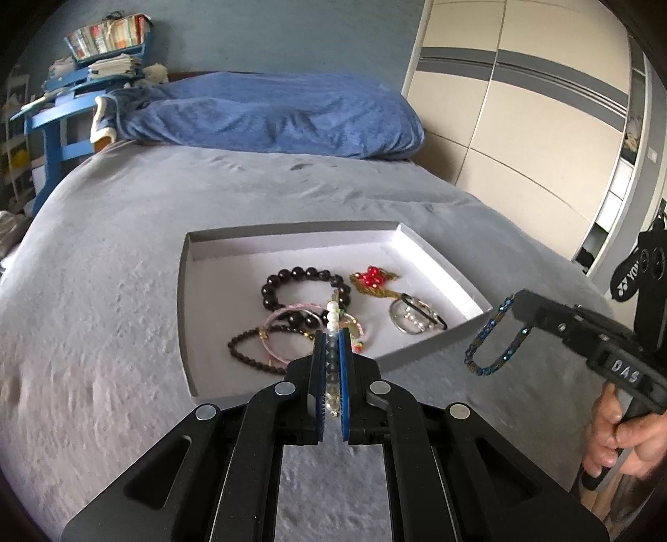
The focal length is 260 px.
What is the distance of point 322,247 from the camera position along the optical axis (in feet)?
1.083

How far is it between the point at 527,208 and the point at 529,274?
3.058ft

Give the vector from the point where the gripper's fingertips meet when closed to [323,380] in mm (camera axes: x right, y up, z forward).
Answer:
(-3, -3, -44)

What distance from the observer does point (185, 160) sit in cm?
56.9

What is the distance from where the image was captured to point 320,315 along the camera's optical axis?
225 mm

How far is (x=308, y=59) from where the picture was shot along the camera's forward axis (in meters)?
1.281

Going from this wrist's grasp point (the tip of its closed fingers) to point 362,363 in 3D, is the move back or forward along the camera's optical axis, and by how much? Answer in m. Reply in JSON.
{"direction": "back", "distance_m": 0.038}

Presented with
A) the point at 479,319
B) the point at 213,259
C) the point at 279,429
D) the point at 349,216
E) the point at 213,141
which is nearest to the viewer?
the point at 279,429

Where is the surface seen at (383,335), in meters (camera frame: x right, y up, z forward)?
(0.046, -0.056, 0.232)

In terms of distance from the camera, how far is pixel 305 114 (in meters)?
0.887

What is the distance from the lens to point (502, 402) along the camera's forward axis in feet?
0.606

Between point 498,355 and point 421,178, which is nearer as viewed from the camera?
point 498,355

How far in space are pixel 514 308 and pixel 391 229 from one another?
0.811ft

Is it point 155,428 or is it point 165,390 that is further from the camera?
point 165,390

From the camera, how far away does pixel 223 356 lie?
0.178m

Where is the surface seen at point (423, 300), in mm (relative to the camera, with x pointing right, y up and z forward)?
(105, -29, 287)

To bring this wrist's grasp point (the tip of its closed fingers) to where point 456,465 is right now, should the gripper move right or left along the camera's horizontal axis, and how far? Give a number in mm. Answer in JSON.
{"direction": "right", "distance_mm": 32}

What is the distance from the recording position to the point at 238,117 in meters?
0.760

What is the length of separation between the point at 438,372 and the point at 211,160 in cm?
68.9

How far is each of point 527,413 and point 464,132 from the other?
1675mm

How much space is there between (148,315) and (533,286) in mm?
592

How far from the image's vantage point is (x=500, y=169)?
3.748 ft

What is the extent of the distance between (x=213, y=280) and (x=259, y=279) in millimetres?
48

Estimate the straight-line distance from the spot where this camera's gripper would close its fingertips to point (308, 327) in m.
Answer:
0.091

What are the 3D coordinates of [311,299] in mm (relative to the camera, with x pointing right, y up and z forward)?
(-22, -23, 253)

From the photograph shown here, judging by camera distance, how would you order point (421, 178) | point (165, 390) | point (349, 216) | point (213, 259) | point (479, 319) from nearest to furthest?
point (165, 390)
point (479, 319)
point (213, 259)
point (349, 216)
point (421, 178)
